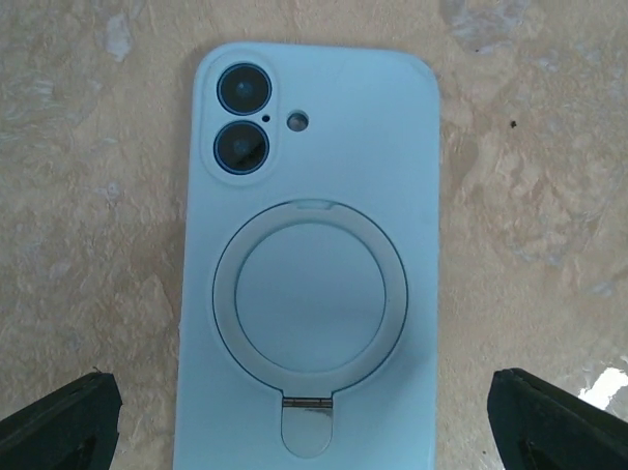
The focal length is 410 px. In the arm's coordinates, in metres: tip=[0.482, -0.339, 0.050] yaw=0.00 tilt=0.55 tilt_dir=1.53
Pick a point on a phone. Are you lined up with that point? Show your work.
Phone: at (307, 393)
Where the gripper would land: (301, 375)
Offset right in the image ≈ 0.001 m
Offset up in the image ≈ -0.005 m
Image right, in the arm's axes = (cos(yaw), sin(yaw)) = (cos(0.00), sin(0.00)) = (1.000, 0.000)
Image up, in the arm's axes = (-sin(yaw), cos(yaw)) = (0.000, 1.000)
Move = offset right · image right + offset up · image up = 0.001 · (1.000, 0.000) + (-0.005) · (0.000, 1.000) = (0.001, -0.005) m
Goal = tip + move = (0.482, -0.339) + (0.001, -0.005) = (0.483, -0.344) m
Distance to move = √(0.001² + (-0.005)²) = 0.005 m
Lined up (within 0.02 m)? 0.005 < 0.02, so yes
